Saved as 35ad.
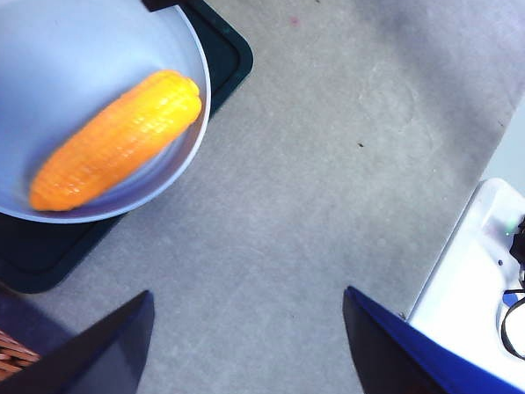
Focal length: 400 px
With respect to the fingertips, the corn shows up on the left side of the frame.
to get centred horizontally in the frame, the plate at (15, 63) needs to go right.
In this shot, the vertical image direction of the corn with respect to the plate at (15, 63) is down.
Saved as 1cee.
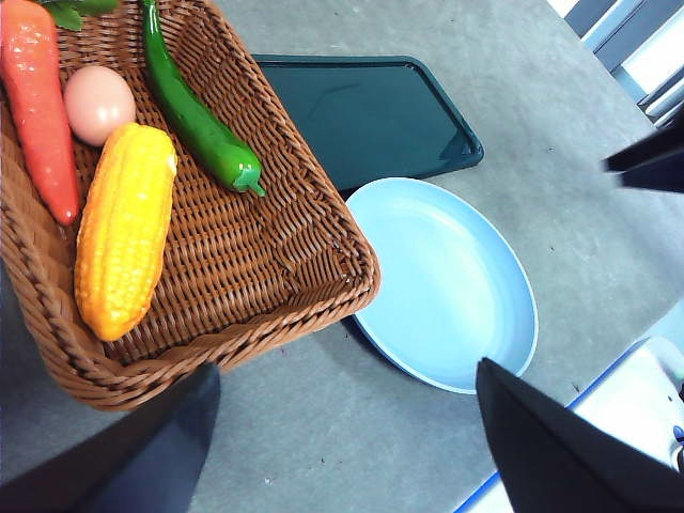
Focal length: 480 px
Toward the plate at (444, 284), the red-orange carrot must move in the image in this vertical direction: down.
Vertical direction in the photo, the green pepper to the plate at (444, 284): down.
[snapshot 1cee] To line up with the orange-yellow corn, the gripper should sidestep left.
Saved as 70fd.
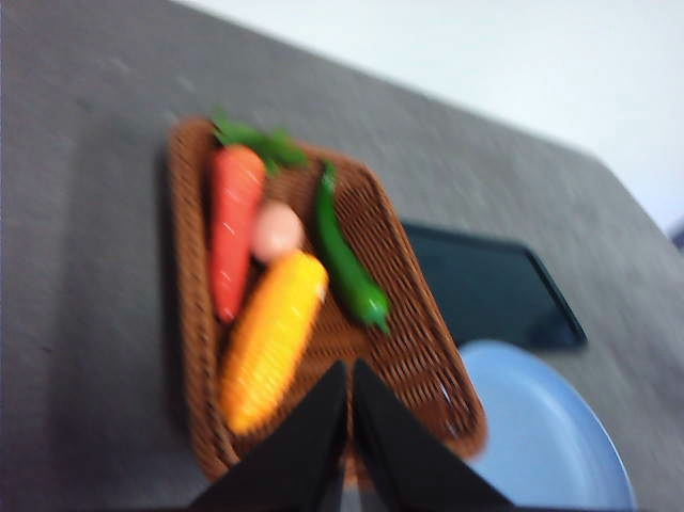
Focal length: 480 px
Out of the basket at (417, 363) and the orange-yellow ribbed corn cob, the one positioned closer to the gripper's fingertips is the orange-yellow ribbed corn cob.
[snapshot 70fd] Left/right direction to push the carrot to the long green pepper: right.
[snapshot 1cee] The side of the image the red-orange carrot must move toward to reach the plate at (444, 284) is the right.
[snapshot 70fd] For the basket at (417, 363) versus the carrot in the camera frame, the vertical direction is down.
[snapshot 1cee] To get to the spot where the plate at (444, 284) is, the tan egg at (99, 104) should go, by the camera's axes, 9.5 inches to the right, 4.8 inches down and 4.8 inches forward.
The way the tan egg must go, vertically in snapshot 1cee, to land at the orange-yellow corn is down.
